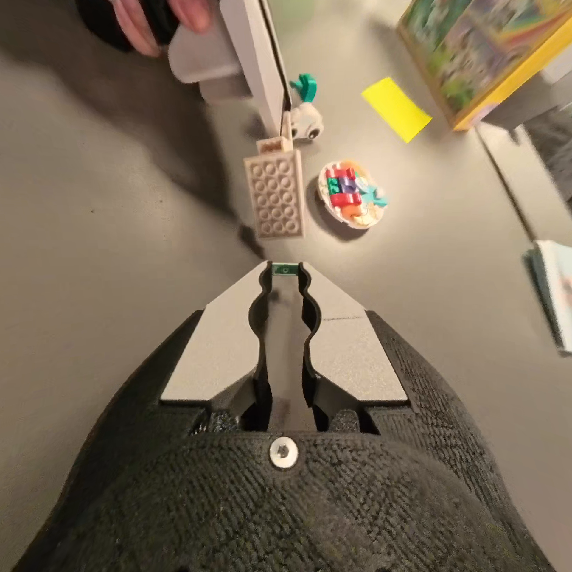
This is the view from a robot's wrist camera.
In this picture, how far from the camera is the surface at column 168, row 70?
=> 18.1 cm or so.
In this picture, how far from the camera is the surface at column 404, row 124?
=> 28.8 cm or so.
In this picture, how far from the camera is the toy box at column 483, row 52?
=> 28.7 cm or so.
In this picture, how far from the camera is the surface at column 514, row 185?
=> 35.0 cm or so.
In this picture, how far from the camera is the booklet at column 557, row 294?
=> 27.0 cm or so.
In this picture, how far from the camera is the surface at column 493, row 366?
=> 21.2 cm or so.
